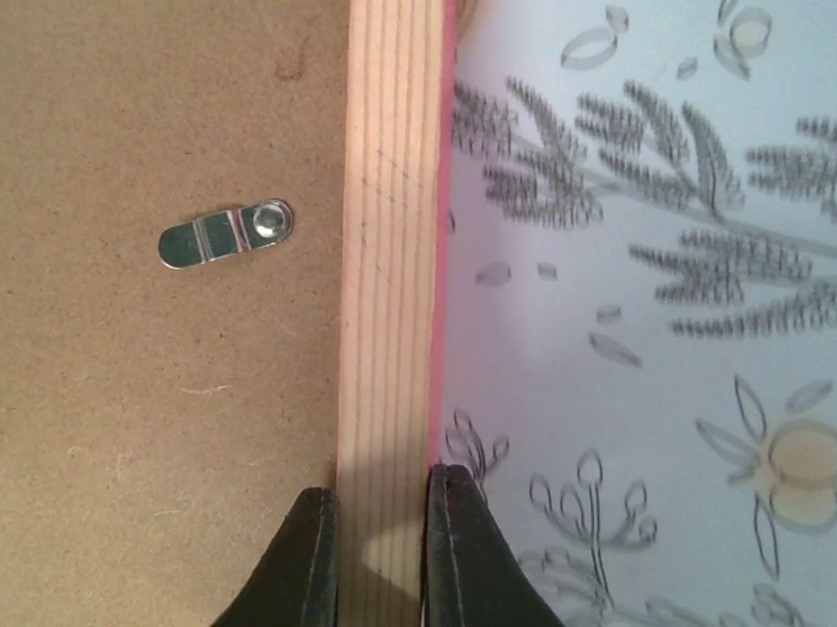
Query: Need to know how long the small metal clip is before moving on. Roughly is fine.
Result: 3 cm
